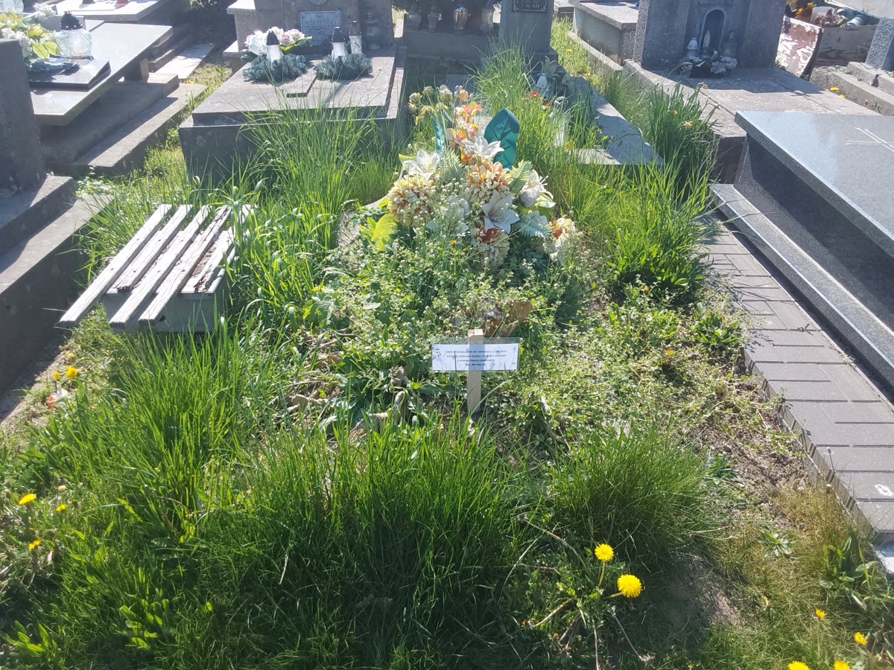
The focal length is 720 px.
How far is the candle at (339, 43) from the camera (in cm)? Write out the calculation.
Edge pixels: (336, 26), (338, 58)
Physical size ≈ 19.5 cm
Apparent size = √((338 − 336)² + (58 − 26)²) = 32 px
Distance from the camera = focal length × physical size / apparent size = 720 × 19.5 / 32 = 438.8 cm
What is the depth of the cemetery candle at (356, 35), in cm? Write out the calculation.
Edge pixels: (354, 20), (356, 53)
Physical size ≈ 22.5 cm
Apparent size = √((356 − 354)² + (53 − 20)²) = 33 px
Distance from the camera = focal length × physical size / apparent size = 720 × 22.5 / 33 = 490.9 cm
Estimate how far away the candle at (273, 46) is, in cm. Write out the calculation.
Edge pixels: (268, 30), (276, 62)
Physical size ≈ 20.5 cm
Apparent size = √((276 − 268)² + (62 − 30)²) = 33 px
Distance from the camera = focal length × physical size / apparent size = 720 × 20.5 / 33 = 447.3 cm
